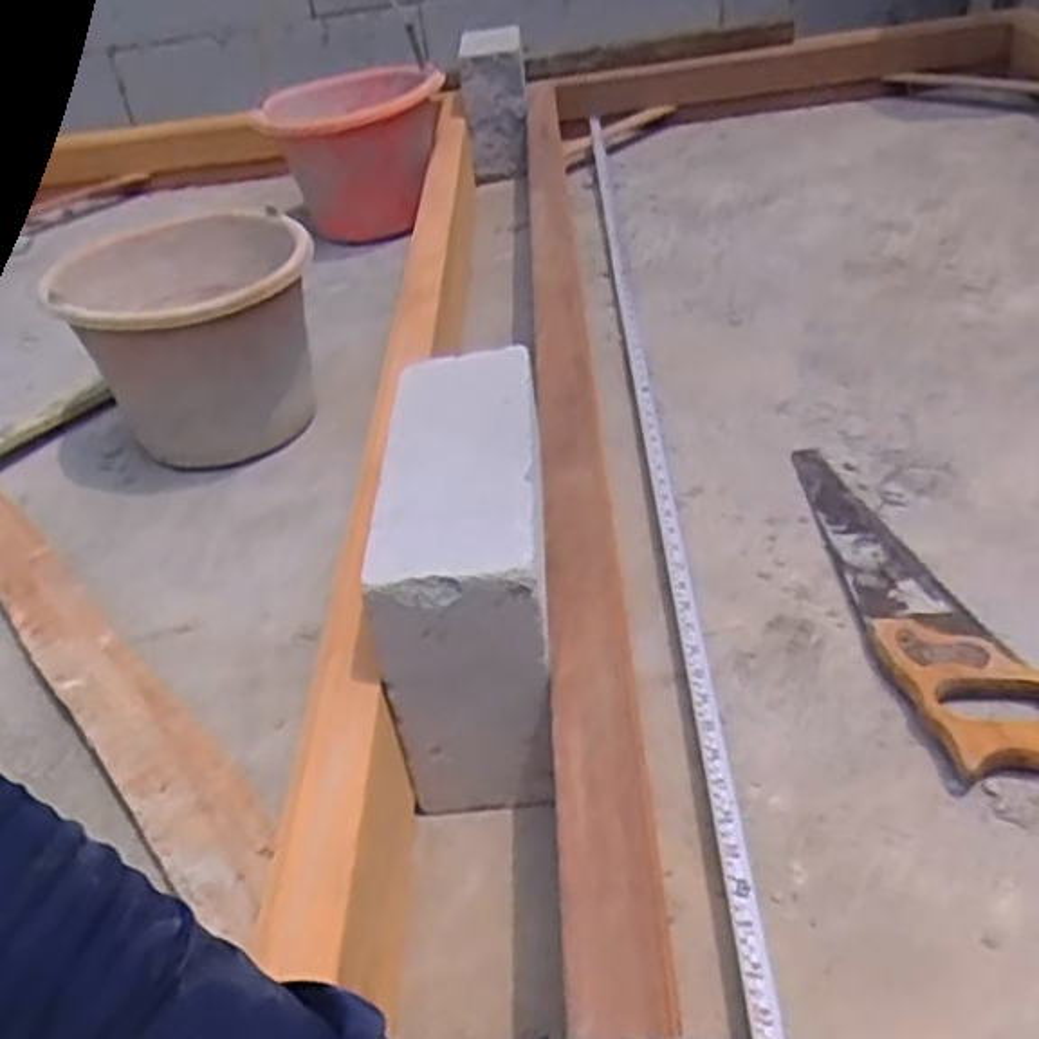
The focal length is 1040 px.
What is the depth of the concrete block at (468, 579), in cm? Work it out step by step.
Edges: (444, 356), (462, 812)
Actual span ~ 32.1 cm
Span in the image = sqrt((462 - 444)**2 + (812 - 356)**2) = 456 px
Distance = focal length * actual span / span in the image = 1040 * 32.1 / 456 = 73.2 cm
